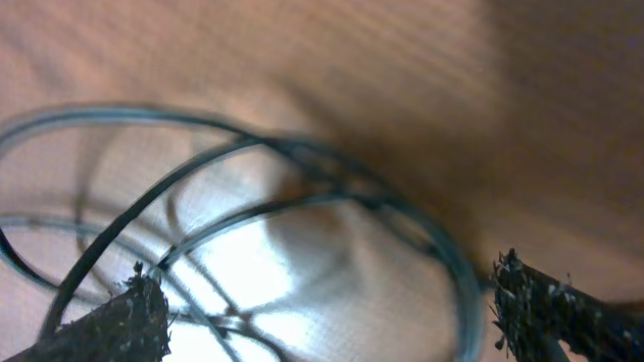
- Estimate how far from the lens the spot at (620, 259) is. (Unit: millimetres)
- 132 mm.
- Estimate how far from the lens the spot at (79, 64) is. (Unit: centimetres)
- 14.3 cm.
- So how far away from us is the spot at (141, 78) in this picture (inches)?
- 5.6 in.
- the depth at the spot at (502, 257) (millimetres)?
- 136 mm.
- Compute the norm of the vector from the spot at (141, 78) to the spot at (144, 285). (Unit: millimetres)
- 95 mm.
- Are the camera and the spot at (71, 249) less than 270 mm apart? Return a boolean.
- True
